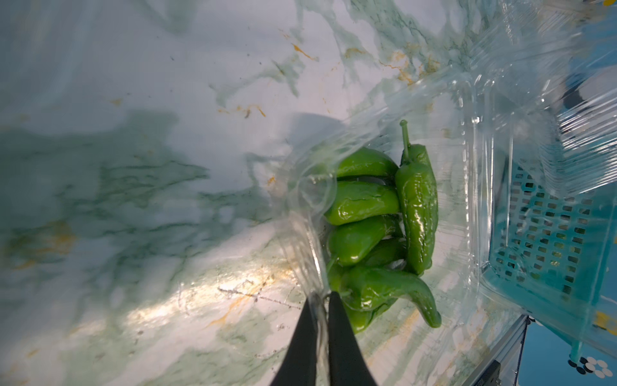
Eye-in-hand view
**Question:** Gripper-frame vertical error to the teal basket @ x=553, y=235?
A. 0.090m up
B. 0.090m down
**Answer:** B

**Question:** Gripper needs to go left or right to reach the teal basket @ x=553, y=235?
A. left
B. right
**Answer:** B

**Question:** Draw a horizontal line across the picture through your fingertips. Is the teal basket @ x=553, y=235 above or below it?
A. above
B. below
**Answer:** A

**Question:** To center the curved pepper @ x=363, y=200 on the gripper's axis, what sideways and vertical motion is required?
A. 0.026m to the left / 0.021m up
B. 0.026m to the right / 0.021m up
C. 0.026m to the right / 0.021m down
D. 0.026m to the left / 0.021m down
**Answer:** B

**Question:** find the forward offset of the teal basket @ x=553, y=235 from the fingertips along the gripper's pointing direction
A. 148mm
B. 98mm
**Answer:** A

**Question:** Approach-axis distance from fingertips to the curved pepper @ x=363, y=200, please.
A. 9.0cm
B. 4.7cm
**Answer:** B

